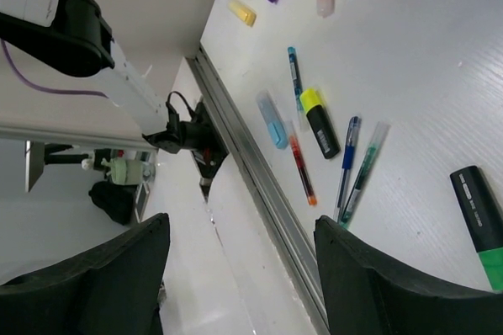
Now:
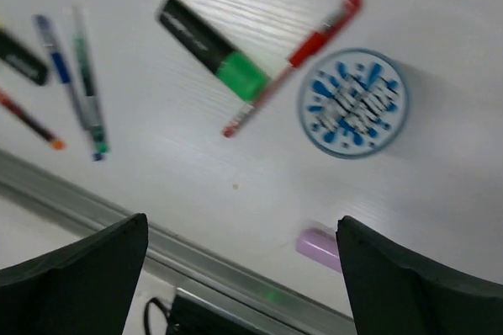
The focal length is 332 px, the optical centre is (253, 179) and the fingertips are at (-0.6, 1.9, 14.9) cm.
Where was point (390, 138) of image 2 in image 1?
out of view
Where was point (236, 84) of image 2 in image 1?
[494, 272]
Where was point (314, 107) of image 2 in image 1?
out of view
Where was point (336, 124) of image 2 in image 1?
out of view
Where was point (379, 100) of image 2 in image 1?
out of view
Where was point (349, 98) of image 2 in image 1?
out of view
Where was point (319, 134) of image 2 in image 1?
out of view
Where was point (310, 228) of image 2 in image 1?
out of view
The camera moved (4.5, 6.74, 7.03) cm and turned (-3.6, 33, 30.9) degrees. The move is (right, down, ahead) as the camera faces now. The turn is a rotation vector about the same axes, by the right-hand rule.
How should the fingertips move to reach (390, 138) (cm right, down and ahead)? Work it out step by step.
Same point in image 1: out of view, so can't triangulate
Depth by eye ≈ 18.9 cm
Right of the camera = (x - centre x) * depth / focal length = (390 - 253) * 18.9 / 332 = 7.8 cm
Down from the camera = (y - centre y) * depth / focal length = (138 - 179) * 18.9 / 332 = -2.3 cm
Offset = (right, down, depth) - fingertips = (7.8, -2.3, 18.9) - (-0.6, 1.9, 14.9) = (8.4, -4.2, 4.0) cm
Is that point where the fingertips would close? no
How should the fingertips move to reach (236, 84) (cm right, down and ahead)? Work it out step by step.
Same point in image 1: (494, 272)
Lens distortion: small
With the camera's turn undone = (494, 272) rotated by (3.6, -33, -30.9) degrees = (282, 170)
Disparity in y = 170 - 84 = 86 px
Pixels from centre = 170 - 179 = -9 px
Depth = (focal length * move down - pixels from centre * move ahead) / disparity = (332 * 6.74 - (-9) * 7.03) / 86 = (2237.68 - (-63.27)) / 86 = 2300.95 / 86 = 26.8 cm
Right of the camera = (x - centre x) * depth / focal length = (236 - 253) * 26.8 / 332 = -1.4 cm
Down from the camera = (y - centre y) * depth / focal length = (84 - 179) * 26.8 / 332 = -7.7 cm
Offset = (right, down, depth) - fingertips = (-1.4, -7.7, 26.8) - (-0.6, 1.9, 14.9) = (-0.8, -9.6, 11.9) cm
Is that point where the fingertips would close? no
